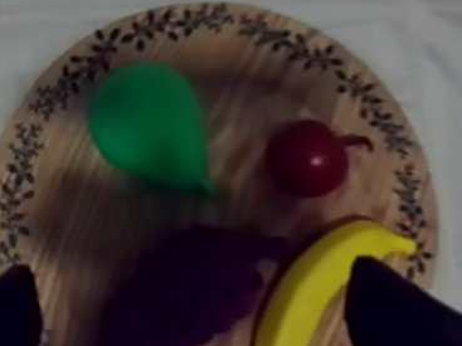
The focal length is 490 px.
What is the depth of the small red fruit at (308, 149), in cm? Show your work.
Real span ≈ 4.7 cm
Edge pixels: (284, 127), (343, 180)
Apparent span = √((343 − 284)² + (180 − 127)²) = 79 px
Distance from the camera = focal length × real span / apparent span = 490 × 4.7 / 79 = 29.2 cm
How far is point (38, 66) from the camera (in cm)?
29.9
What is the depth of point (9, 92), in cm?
29.4
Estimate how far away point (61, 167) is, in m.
0.292
